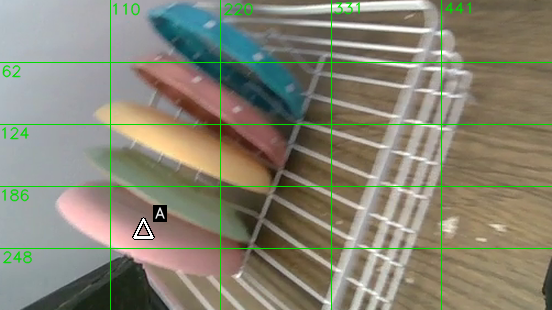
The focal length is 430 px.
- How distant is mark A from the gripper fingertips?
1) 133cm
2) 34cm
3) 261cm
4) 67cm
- 2)
